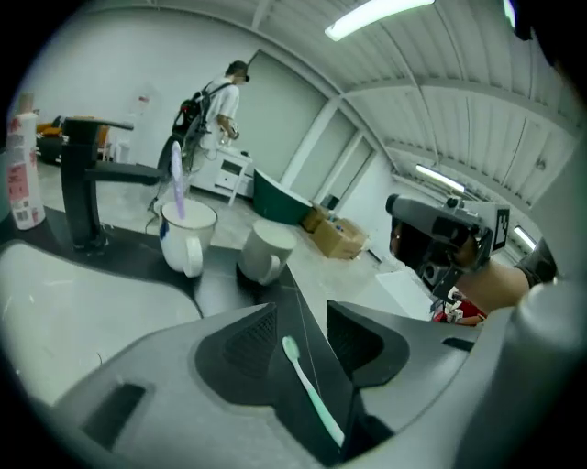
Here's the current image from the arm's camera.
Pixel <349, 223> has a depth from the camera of 254 centimetres.
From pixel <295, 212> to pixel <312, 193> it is 113 centimetres.
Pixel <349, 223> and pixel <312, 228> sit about 76 centimetres from each other.
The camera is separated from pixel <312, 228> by 285 centimetres.
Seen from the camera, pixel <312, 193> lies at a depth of 340 centimetres.
